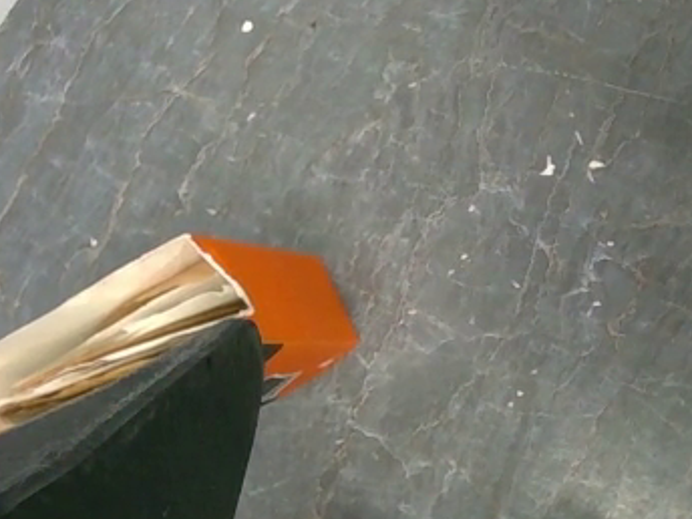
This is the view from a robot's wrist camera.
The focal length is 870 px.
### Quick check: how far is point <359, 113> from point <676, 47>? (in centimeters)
17.9 centimeters.

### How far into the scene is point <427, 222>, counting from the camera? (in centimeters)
47.4 centimeters.

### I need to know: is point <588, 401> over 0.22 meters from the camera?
Yep.

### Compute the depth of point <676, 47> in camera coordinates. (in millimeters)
428 millimeters.

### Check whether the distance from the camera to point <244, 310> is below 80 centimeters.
Yep.

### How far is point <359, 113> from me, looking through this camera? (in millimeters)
496 millimeters.

